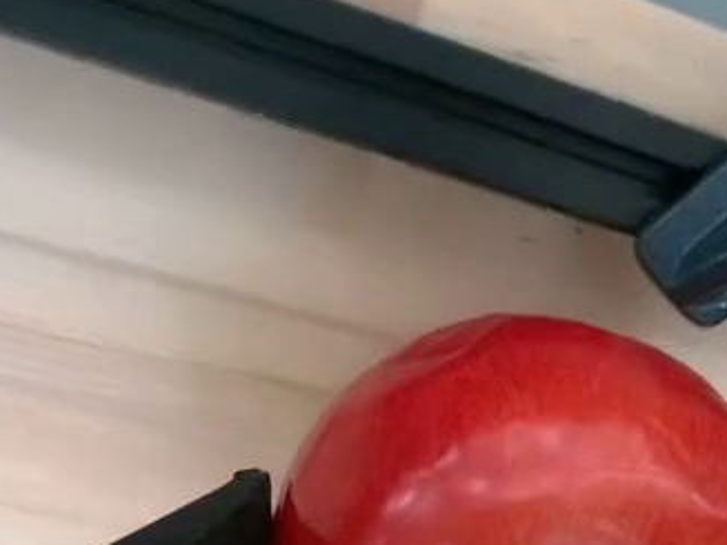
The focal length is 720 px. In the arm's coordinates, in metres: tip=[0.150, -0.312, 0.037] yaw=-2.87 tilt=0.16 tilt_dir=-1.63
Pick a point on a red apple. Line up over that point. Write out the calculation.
Red apple: pixel (521, 506)
Spot straight below the gripper: (540, 497)
Error right in the picture ≈ -0.007 m
Error up in the picture ≈ 0.010 m
Picture right, in the arm's axes = (cos(yaw), sin(yaw)) = (cos(-2.87), sin(-2.87)) = (-0.963, -0.268)
Picture up, in the arm's axes = (-sin(yaw), cos(yaw)) = (0.268, -0.963)
Move = error right × picture right + error up × picture up = -0.007 × (-0.963, -0.268) + 0.010 × (0.268, -0.963) = (0.009, -0.008) m
New position = tip + move = (0.150, -0.312) + (0.009, -0.008) = (0.159, -0.320) m
Length of the move = √(0.009² + (-0.008)²) = 0.012 m
Lined up to begin with (within 0.02 m)? 0.012 < 0.02, so yes
